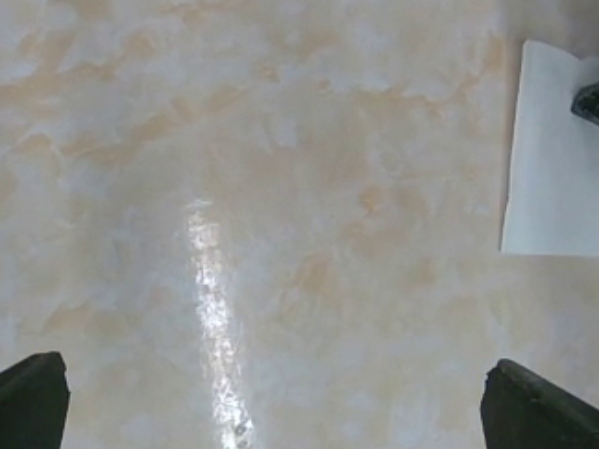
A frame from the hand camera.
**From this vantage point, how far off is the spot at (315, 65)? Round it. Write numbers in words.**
thirty-five centimetres

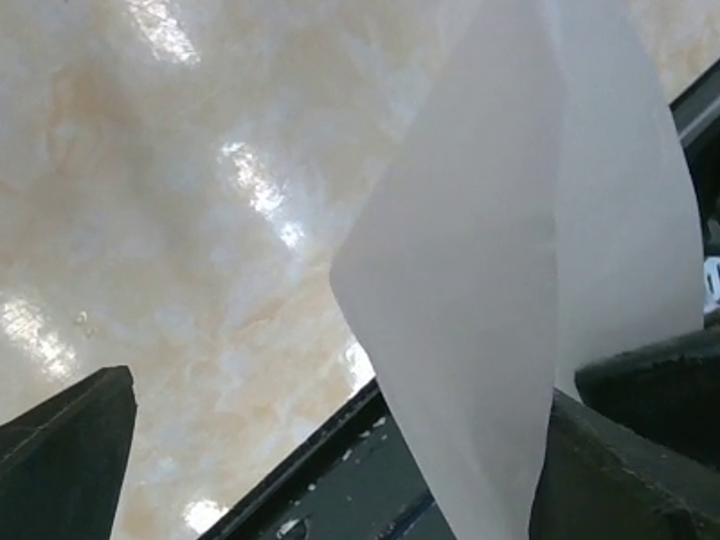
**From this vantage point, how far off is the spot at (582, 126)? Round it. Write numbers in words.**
thirteen centimetres

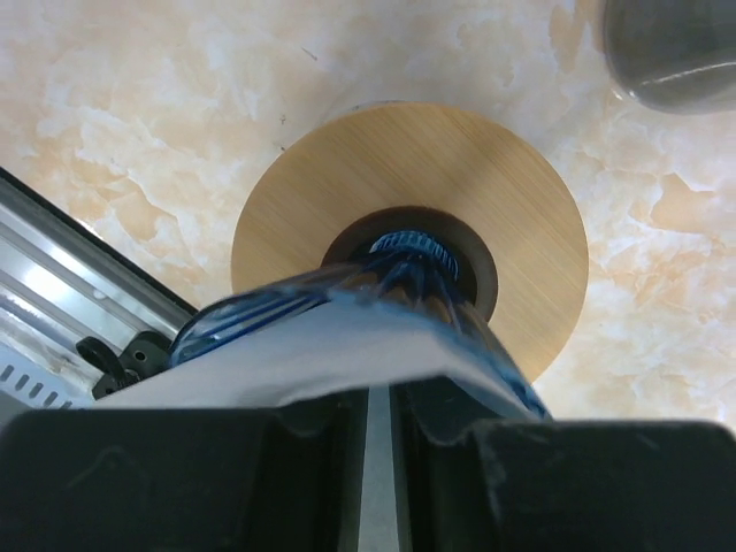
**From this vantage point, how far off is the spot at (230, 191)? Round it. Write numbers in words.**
twenty-five centimetres

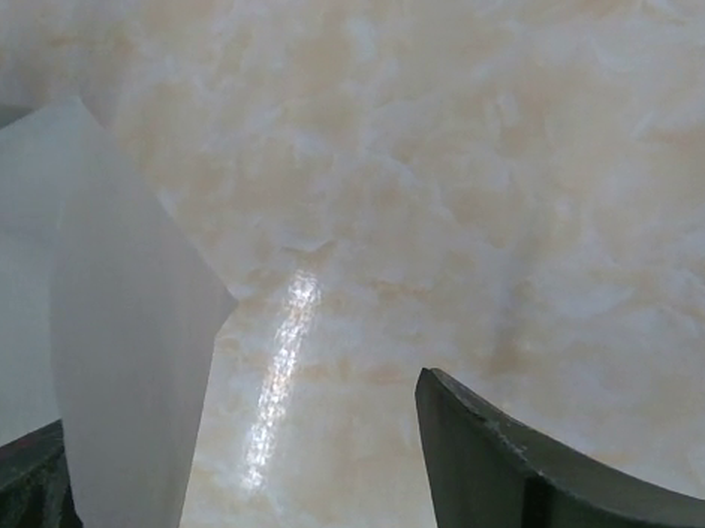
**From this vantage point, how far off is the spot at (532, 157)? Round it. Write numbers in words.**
twenty-five centimetres

